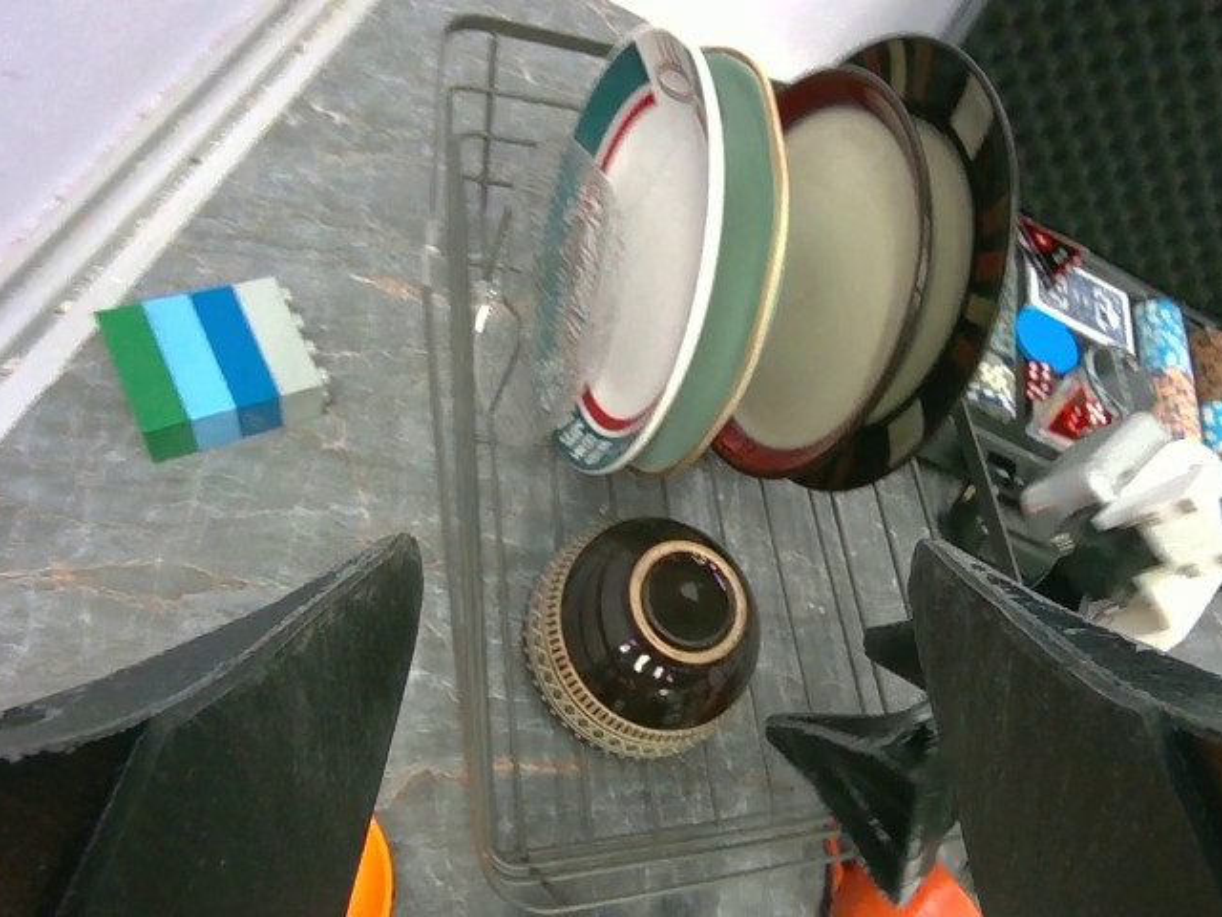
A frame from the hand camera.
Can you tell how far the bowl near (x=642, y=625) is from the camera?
Approx. 33.3 cm.
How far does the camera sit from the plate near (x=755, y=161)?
Approx. 31.2 cm.
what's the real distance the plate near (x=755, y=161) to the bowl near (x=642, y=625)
Approx. 18.6 cm.
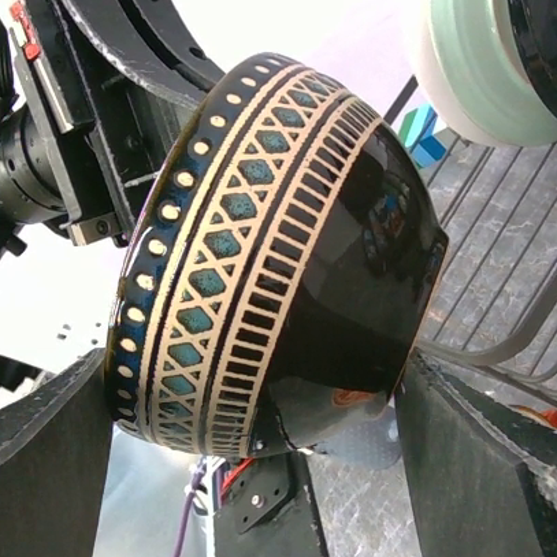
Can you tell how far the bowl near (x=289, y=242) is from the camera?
Approx. 11.0 cm.
